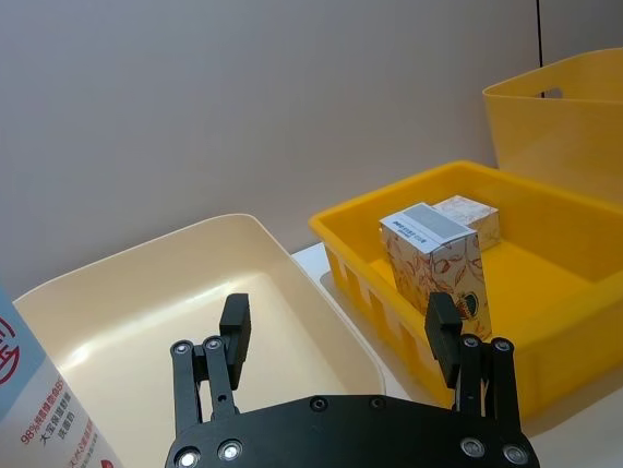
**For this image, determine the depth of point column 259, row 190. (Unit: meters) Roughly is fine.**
Estimated at 0.48 meters.

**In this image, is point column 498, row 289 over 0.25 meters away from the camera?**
Yep

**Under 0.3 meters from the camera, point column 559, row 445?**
Yep

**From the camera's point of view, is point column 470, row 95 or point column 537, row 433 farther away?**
Point column 470, row 95 is further.

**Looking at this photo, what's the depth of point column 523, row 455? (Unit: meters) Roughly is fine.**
Around 0.11 meters.

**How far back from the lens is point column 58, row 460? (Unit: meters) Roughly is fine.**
Estimated at 0.21 meters.

